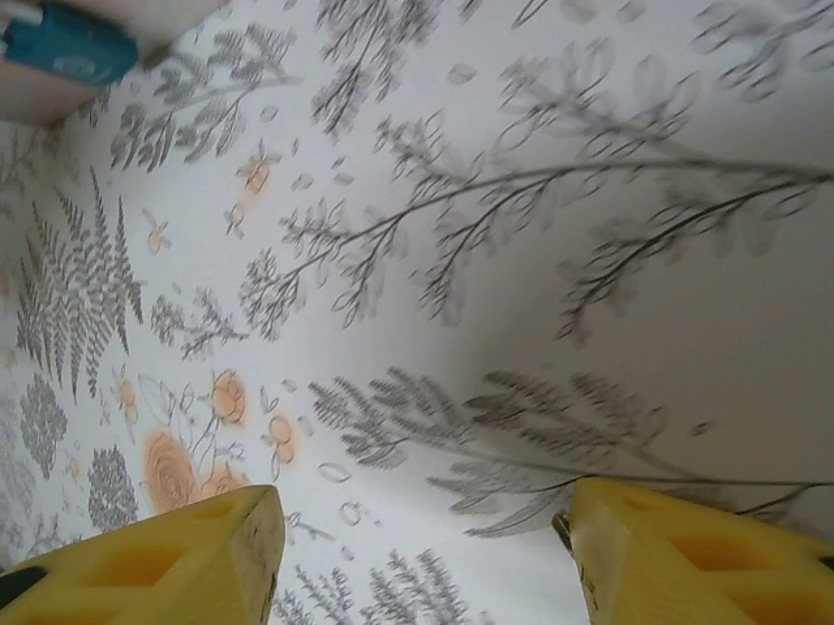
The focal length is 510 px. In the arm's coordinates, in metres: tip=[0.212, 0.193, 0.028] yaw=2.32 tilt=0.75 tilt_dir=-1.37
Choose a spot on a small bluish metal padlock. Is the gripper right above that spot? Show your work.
Small bluish metal padlock: pixel (71, 44)
Where the gripper would land: (477, 476)
Offset right in the image ≈ -0.104 m
Offset up in the image ≈ 0.107 m
Image right, in the arm's axes = (cos(yaw), sin(yaw)) = (cos(2.32), sin(2.32)) = (-0.681, 0.732)
Image up, in the arm's axes = (-sin(yaw), cos(yaw)) = (-0.732, -0.681)
Move = offset right * image right + offset up * image up = -0.104 * (-0.681, 0.732) + 0.107 * (-0.732, -0.681) = (-0.007, -0.149) m
Target = tip + move = (0.212, 0.193) + (-0.007, -0.149) = (0.205, 0.044) m
Distance to move = sqrt((-0.007)^2 + (-0.149)^2) = 0.149 m
Lined up (within 0.02 m)? 0.149 >= 0.02, so no
